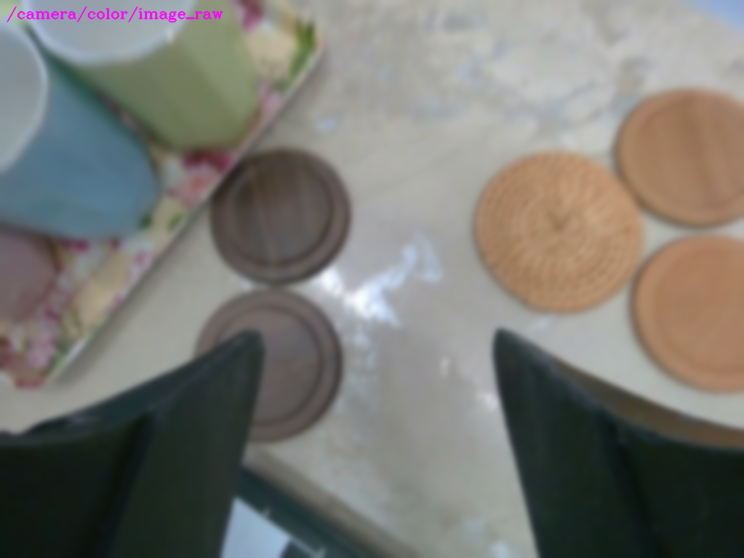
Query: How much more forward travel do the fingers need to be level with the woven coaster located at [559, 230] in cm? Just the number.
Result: 11.9
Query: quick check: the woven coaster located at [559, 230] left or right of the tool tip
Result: right
